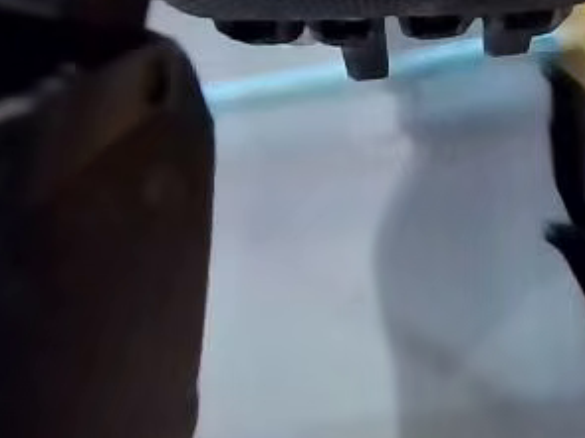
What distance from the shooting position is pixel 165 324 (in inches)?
2.66

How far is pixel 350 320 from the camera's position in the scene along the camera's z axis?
2.238ft

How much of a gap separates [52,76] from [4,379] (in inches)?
0.92

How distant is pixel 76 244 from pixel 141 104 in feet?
0.048

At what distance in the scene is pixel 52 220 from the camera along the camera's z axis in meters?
0.050

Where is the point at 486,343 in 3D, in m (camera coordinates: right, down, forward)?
(0.216, 0.138, 0.665)

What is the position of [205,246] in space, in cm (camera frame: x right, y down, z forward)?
(-1.1, 0.3, 7.7)

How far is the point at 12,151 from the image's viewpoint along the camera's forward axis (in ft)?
0.148

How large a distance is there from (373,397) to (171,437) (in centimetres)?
64.5

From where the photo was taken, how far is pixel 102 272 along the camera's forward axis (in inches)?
2.21

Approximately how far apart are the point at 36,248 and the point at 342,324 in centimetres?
65.0

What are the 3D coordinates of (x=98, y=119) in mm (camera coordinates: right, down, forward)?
(-16, -8, 52)

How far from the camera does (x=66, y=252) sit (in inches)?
2.04

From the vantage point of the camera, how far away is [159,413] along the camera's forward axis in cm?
7.0

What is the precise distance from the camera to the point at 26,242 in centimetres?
4.8

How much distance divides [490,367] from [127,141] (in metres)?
0.676

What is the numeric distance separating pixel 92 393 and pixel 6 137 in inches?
1.01

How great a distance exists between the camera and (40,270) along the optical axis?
5.0 cm
